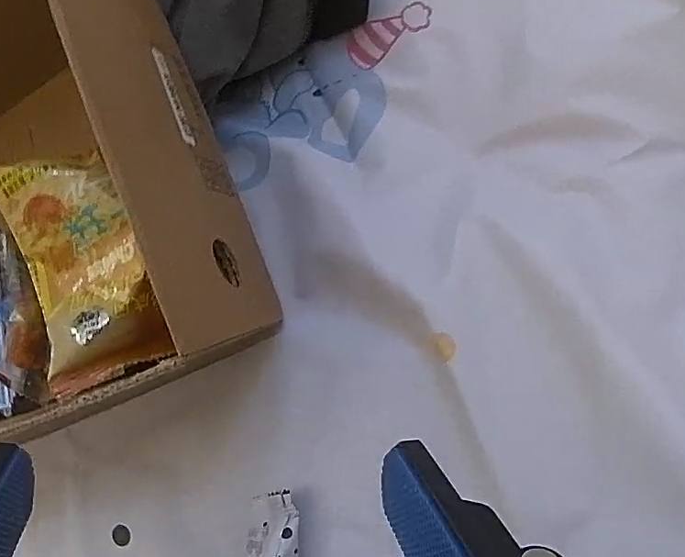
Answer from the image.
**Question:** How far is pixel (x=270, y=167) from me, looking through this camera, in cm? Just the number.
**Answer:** 27

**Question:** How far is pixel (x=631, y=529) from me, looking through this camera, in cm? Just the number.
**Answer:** 16

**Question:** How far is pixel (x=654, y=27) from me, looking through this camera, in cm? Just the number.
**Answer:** 20

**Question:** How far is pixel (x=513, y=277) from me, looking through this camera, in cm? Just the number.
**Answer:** 20

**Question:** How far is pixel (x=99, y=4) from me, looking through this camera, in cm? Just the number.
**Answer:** 19

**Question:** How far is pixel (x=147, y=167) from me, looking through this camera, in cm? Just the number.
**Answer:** 18

